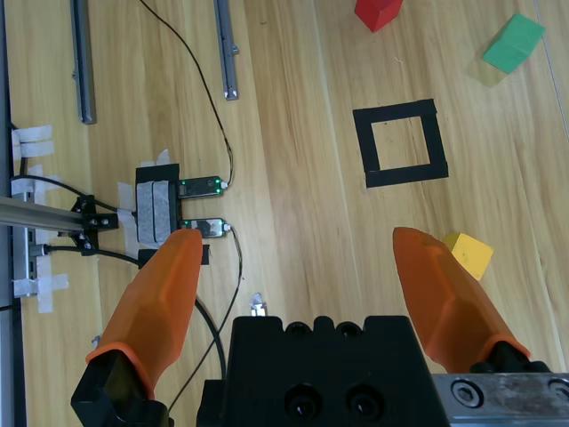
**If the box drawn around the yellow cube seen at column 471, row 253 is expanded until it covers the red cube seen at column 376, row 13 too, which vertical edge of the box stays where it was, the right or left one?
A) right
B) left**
A

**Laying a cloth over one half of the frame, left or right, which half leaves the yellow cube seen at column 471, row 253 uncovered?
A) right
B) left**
B

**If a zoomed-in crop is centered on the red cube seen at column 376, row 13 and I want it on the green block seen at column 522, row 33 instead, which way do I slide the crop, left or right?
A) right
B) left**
A

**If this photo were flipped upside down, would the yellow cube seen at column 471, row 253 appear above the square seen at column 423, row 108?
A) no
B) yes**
B

